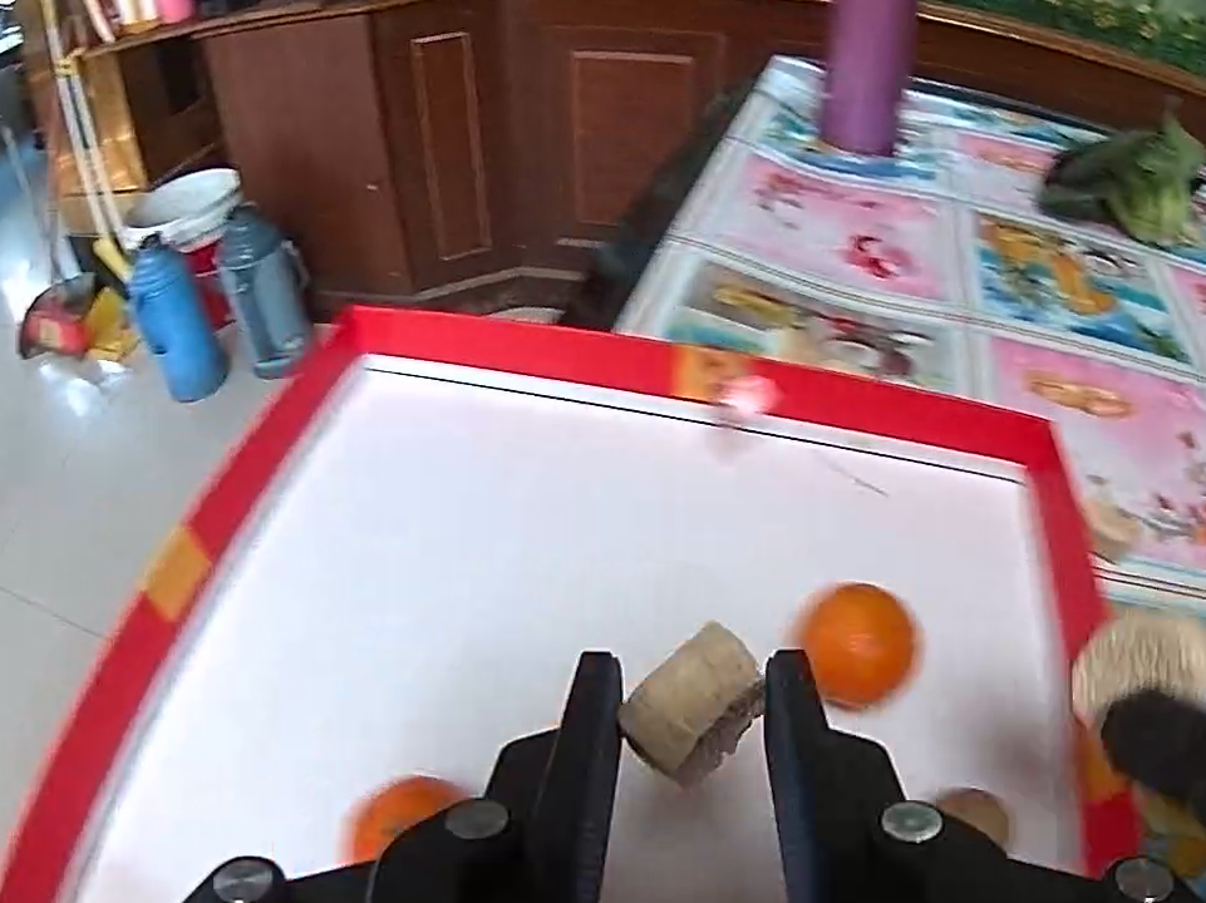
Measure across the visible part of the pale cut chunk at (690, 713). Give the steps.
True span ~ 2.3 cm
Endpoints: (641, 759), (753, 656)
Apparent span = sqrt((753 - 641)**2 + (759 - 656)**2) = 152 px
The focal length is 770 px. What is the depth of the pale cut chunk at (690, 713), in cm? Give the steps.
Depth = focal length * true span / apparent span = 770 * 2.3 / 152 = 11.7 cm
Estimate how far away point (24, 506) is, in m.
1.181
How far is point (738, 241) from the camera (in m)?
0.382
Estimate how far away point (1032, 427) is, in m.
0.253
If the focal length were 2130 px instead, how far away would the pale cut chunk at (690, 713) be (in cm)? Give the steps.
Depth = focal length * true span / apparent span = 2130 * 2.3 / 152 = 32.2 cm
